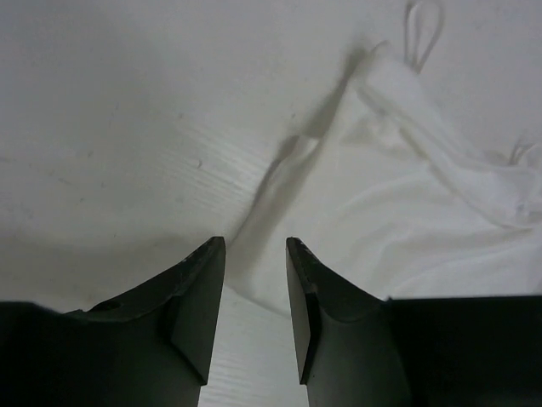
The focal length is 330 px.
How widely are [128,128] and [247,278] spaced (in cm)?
10.1

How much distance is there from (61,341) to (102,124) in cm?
13.5

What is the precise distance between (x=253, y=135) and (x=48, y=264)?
4.70 inches

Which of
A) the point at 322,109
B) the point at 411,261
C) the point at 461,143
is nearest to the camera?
the point at 322,109

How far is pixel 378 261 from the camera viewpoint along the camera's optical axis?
239mm

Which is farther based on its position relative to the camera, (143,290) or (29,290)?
(29,290)

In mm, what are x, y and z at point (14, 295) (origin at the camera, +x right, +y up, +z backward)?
(-110, -39, -138)

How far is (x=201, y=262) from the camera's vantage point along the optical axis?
10.9 centimetres

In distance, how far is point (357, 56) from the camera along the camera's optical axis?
0.734 feet

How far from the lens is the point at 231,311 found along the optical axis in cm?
18.6

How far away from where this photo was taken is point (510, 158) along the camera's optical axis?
319 millimetres

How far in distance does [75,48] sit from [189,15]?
0.058 meters

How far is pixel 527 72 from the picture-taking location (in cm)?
32.7

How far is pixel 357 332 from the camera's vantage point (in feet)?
0.145

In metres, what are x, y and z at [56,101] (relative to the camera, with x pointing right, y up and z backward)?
(-0.094, 0.045, -0.143)

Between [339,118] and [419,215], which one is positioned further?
[419,215]

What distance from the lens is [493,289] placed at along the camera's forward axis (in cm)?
31.3

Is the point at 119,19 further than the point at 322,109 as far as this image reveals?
No

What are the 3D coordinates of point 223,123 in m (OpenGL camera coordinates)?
(-0.026, 0.043, -0.180)

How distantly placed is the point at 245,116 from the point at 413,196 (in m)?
0.147

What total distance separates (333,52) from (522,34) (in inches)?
9.25

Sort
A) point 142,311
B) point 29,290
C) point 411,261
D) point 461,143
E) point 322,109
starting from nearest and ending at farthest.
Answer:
point 142,311
point 29,290
point 322,109
point 411,261
point 461,143

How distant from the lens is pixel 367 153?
230mm
